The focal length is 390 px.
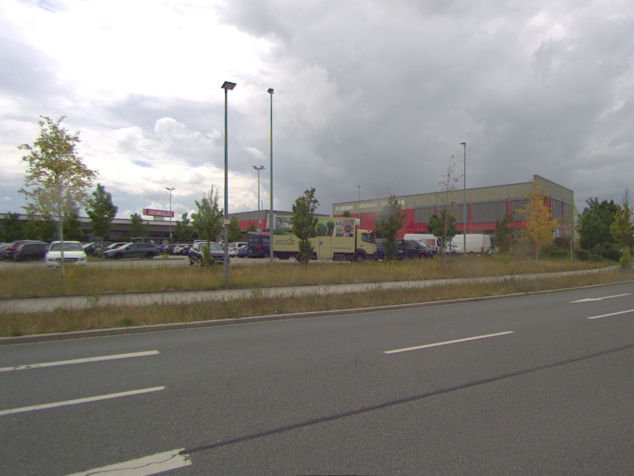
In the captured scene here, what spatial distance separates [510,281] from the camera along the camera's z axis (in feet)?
47.8

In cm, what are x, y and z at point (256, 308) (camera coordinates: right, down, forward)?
(-148, 166, 967)

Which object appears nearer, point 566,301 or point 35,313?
point 35,313

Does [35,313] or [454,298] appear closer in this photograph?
[35,313]

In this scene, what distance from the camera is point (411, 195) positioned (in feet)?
253

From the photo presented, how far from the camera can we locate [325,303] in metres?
10.1

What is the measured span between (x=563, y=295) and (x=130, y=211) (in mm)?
77546

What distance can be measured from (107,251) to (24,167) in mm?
23026

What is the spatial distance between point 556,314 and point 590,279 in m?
11.7

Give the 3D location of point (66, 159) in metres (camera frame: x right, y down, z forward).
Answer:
(-8.27, -2.49, 13.44)

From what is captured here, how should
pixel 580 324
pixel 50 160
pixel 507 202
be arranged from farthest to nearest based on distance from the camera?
1. pixel 507 202
2. pixel 50 160
3. pixel 580 324

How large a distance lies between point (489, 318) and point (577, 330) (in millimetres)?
1715

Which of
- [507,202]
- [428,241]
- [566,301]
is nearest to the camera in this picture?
[566,301]

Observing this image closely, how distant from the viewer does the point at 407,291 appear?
12.6 metres

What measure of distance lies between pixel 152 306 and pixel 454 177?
18.7 metres

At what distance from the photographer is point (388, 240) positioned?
96.1 ft

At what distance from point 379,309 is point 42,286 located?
10.4m

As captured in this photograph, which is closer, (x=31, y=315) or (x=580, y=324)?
(x=580, y=324)

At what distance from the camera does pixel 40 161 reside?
13352mm

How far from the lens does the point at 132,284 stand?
44.3ft

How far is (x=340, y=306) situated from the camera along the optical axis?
9832 mm

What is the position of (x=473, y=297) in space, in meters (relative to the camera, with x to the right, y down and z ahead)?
(5.07, 1.85, 12.36)

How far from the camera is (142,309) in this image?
9.64 meters
